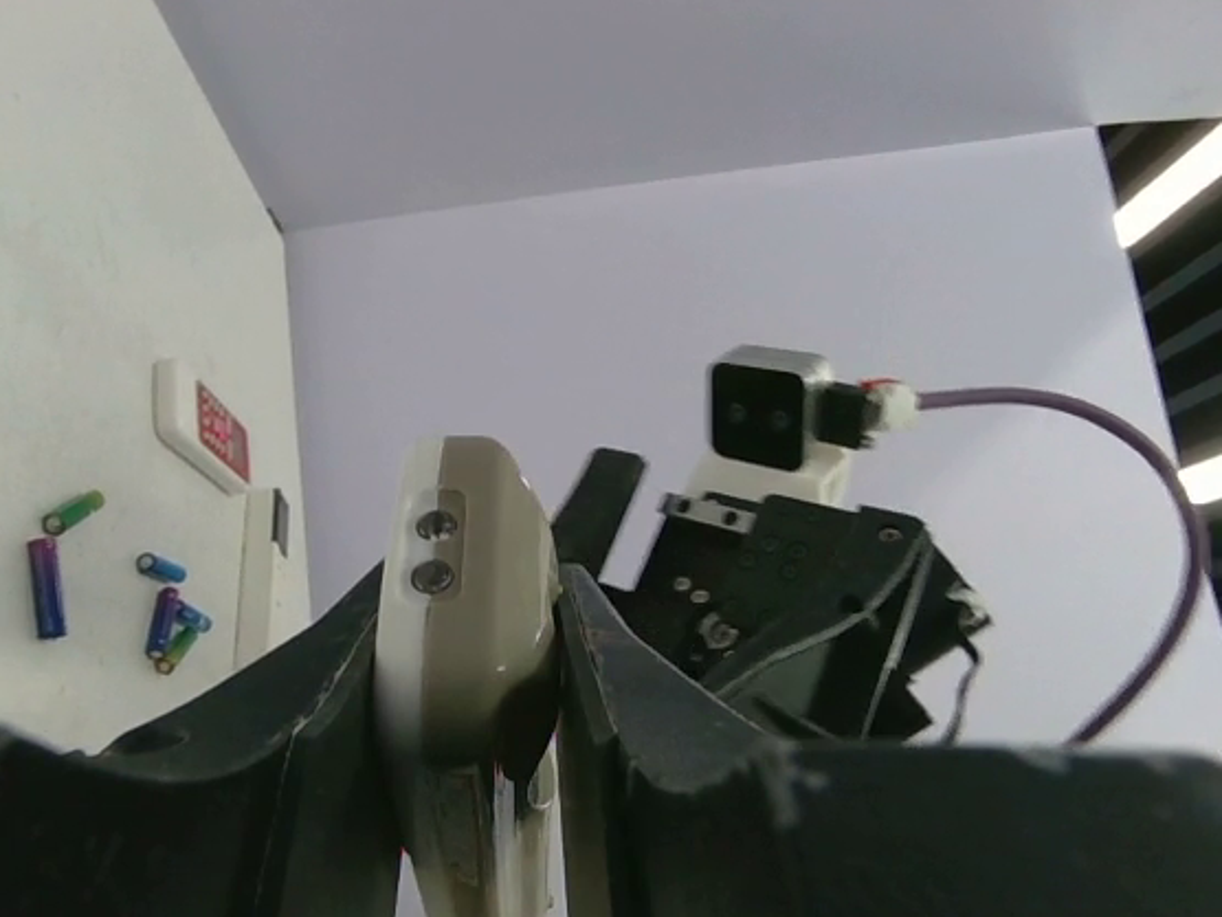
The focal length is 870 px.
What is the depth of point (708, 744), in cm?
7.4
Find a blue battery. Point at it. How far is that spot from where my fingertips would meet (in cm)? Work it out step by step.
Where the fingertips would meet: at (485, 577), depth ≈ 14.9 cm
Blue battery: at (47, 590), depth ≈ 36.1 cm
Ahead = object depth − fingertip depth = 36.1 − 14.9 = 21.2 cm
Right of the fingertips ≈ -19.2 cm
Down from the fingertips ≈ 3.0 cm
Total distance = √(ahead² + right² + down²) = √(21.2² + (-19.2)² + 3.0²) = 28.8 cm
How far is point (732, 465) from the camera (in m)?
0.340
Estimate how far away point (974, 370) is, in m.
0.872
